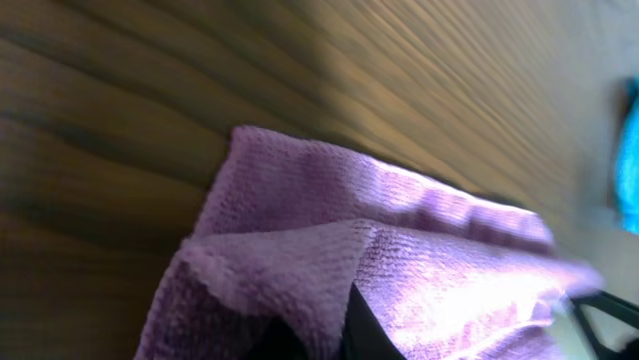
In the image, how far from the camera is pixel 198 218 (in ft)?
0.30

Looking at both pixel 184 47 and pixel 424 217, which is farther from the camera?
pixel 424 217

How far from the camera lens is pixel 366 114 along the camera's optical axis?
0.13 metres

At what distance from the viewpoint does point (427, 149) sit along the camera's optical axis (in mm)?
155

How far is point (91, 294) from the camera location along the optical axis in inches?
3.03

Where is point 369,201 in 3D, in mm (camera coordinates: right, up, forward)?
(18, -8, 125)

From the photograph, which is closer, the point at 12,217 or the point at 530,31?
the point at 12,217

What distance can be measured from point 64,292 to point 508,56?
0.776 feet

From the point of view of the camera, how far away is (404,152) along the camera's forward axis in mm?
144

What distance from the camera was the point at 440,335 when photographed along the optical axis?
0.15 m

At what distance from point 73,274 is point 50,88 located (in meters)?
0.04

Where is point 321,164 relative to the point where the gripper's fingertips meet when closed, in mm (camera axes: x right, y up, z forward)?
(1, 39, 15)

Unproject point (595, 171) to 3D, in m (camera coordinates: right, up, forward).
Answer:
(0.305, 0.010, 0.357)

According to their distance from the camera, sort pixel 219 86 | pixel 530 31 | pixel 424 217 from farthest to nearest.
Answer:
1. pixel 530 31
2. pixel 424 217
3. pixel 219 86

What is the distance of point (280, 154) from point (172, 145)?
0.03 meters

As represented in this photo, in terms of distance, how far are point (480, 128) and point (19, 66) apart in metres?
0.19

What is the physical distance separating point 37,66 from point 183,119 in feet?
0.10

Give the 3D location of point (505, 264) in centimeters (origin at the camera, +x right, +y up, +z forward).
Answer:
(10.0, -4.6, 17.6)

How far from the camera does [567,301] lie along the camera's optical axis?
0.24m

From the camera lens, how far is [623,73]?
388 millimetres

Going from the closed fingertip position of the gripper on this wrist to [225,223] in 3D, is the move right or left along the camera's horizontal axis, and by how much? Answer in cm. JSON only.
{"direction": "left", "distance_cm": 2.6}

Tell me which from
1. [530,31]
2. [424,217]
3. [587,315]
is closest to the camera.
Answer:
[424,217]

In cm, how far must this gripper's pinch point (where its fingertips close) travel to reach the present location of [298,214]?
2.6

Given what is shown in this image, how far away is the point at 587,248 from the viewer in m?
0.37

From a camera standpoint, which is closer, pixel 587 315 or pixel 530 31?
pixel 530 31

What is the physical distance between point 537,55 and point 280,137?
0.22m

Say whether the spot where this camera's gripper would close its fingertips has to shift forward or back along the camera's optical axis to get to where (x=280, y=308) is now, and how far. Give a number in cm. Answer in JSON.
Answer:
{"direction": "back", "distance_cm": 2.5}
